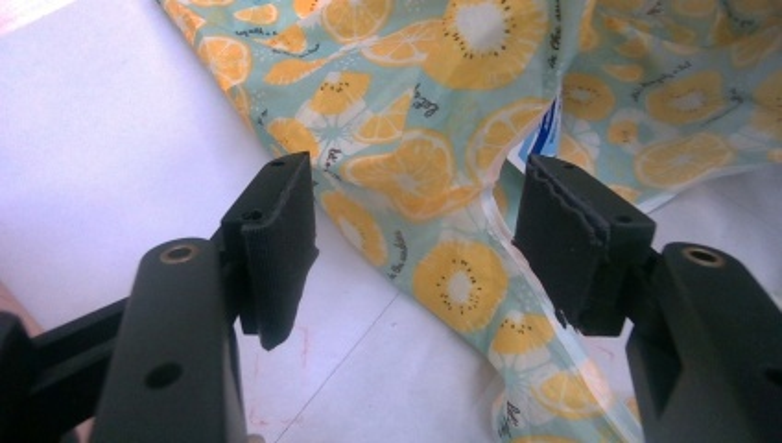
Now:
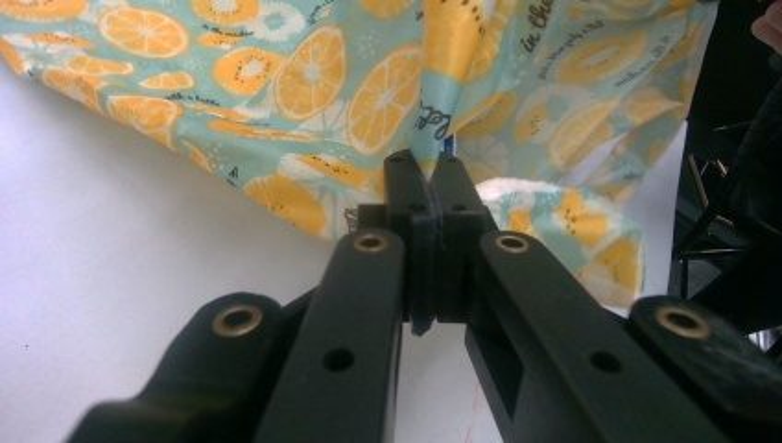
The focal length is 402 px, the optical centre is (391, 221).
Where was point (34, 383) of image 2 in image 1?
hidden
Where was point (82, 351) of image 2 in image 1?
hidden
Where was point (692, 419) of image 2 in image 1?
on the gripper
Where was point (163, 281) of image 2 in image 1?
hidden
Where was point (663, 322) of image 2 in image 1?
on the gripper
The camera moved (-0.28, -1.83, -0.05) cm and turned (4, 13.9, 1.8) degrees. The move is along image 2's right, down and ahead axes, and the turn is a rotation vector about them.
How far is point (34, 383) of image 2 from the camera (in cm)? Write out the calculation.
In image 1: hidden, so can't triangulate
Estimated depth ≈ 16.8 cm
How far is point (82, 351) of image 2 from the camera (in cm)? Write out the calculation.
In image 1: hidden, so can't triangulate
Estimated depth ≈ 17.8 cm
